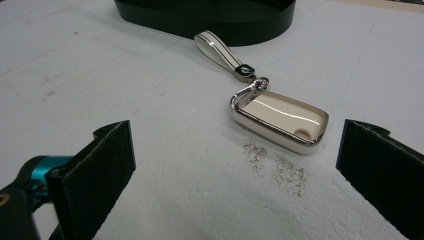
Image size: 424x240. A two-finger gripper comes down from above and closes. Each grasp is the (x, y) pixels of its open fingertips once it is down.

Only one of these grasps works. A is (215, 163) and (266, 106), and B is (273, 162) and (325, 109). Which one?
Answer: B

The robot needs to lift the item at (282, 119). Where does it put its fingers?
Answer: [[247, 147], [295, 97]]

